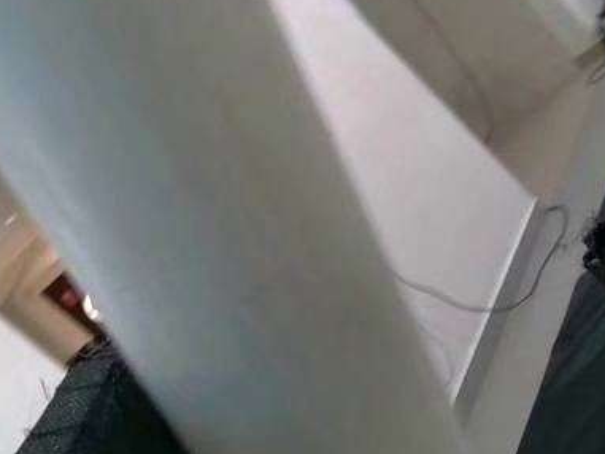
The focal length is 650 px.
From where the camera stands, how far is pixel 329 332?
62 mm

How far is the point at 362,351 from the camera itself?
2.49 inches

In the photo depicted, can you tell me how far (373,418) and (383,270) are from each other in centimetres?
1.5

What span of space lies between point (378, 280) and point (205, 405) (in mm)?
22

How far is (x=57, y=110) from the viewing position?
1.89 inches

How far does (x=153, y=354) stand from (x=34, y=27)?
0.034 metres

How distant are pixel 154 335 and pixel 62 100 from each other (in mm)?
25

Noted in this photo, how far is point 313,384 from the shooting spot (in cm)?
6.3

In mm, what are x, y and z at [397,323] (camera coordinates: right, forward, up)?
(10, 66, -10)

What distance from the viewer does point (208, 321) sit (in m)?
0.061

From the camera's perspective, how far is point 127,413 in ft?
0.241

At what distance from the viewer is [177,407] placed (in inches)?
2.69

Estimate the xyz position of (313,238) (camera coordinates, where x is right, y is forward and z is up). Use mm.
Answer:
(1, 57, -1)

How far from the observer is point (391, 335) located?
65 mm

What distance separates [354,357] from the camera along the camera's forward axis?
0.063 m

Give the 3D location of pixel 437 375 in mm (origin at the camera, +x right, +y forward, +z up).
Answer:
(15, 72, -17)
